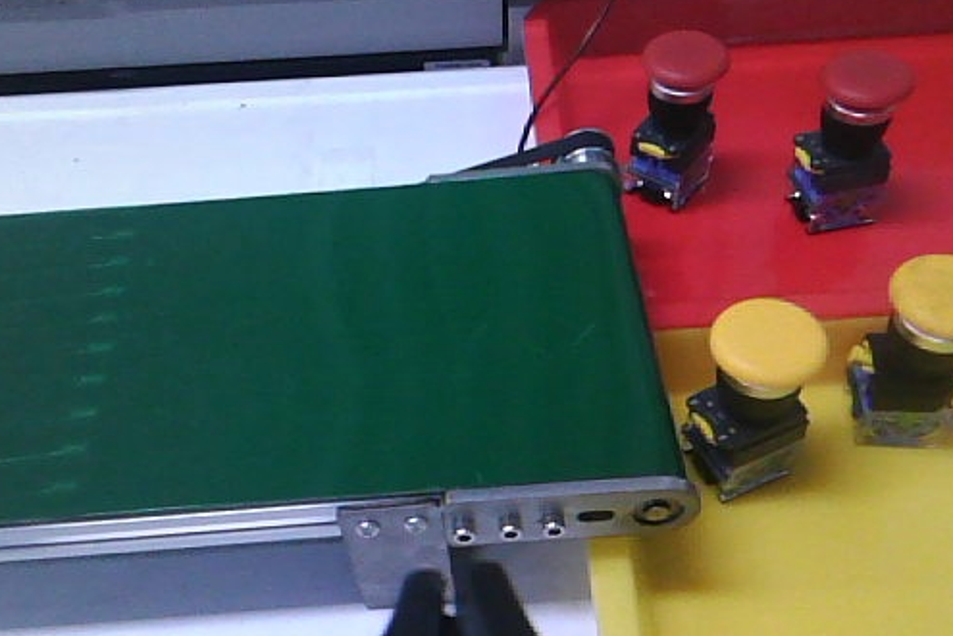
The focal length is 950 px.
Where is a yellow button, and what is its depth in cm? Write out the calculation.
Location: (767, 342)
Edge pixels: (731, 307), (805, 380)
Apparent size = √((805 − 731)² + (380 − 307)²) = 104 px
Actual size ≈ 3.5 cm
Distance = focal length × actual size / apparent size = 950 × 3.5 / 104 = 32.0 cm
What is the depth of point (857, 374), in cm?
36.4
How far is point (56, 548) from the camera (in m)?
0.303
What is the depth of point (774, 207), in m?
0.463
